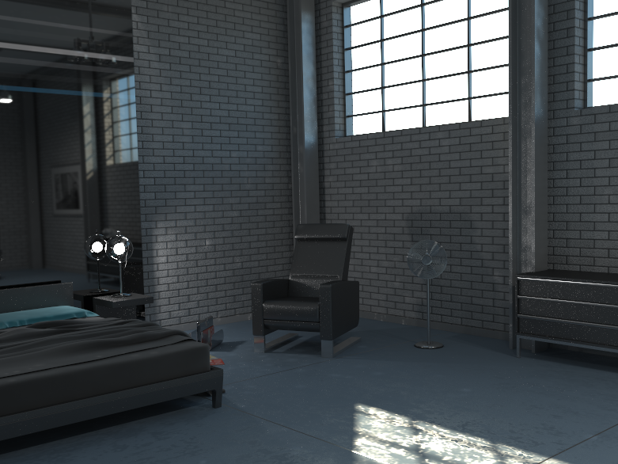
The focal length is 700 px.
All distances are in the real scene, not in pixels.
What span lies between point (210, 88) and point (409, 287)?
2945 millimetres

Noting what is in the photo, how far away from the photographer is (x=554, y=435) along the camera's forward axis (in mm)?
3921

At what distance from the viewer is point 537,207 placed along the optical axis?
5.89 metres

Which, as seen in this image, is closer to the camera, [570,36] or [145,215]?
[570,36]

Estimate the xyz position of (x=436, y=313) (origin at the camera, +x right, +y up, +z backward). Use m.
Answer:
(1.27, -0.82, -7.03)

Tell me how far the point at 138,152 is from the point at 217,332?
1959 mm

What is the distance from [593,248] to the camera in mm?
5821

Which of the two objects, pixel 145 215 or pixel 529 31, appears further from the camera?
pixel 145 215

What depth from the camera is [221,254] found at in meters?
7.54

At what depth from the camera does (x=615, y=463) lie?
3511 millimetres

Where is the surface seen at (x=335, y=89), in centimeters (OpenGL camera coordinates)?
(30, 159, -795)

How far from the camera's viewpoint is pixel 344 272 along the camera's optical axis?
6458 millimetres

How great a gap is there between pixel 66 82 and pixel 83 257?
157 cm

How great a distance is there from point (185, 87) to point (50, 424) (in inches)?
169

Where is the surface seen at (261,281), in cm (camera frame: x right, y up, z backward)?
(-42, -44, -619)

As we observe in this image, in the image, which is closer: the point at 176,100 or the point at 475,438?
the point at 475,438

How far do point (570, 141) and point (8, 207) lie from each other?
4.75 m

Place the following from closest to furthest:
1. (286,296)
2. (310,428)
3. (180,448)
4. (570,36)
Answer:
1. (180,448)
2. (310,428)
3. (570,36)
4. (286,296)

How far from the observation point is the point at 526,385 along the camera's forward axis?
16.2 feet

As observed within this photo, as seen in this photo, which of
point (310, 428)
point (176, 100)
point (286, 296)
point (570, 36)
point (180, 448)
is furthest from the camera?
point (176, 100)

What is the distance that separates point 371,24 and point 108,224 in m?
3.58

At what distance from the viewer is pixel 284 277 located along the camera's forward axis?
26.7 ft

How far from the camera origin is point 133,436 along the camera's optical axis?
4005mm
